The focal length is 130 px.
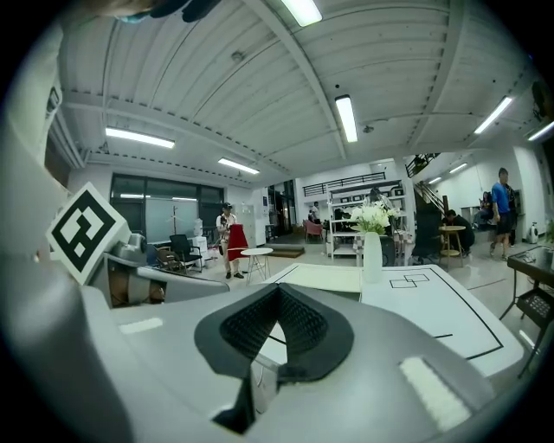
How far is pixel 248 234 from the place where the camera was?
14.641 feet

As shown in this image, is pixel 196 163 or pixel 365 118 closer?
pixel 365 118

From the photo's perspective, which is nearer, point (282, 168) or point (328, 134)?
point (328, 134)

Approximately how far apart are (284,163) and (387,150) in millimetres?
2763

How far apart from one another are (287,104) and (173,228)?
3949 mm

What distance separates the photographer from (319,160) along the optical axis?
3447 millimetres

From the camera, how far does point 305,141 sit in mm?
2580

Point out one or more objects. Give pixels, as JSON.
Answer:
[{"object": "table", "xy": [433, 324]}]

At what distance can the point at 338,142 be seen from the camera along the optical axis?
2316 millimetres

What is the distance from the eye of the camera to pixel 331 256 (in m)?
2.98

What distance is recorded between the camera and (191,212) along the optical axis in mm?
3654

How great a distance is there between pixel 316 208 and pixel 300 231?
102.7cm

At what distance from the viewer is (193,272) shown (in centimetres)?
275.8

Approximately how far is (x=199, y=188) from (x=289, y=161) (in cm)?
311.1

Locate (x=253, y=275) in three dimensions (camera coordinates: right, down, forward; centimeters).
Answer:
(-50.6, 113.9, 250.1)

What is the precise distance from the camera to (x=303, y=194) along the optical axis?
15.411 feet

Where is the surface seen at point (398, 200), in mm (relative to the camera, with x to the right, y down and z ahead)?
(2553, -406, 2181)

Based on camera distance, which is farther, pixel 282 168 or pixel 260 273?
pixel 282 168
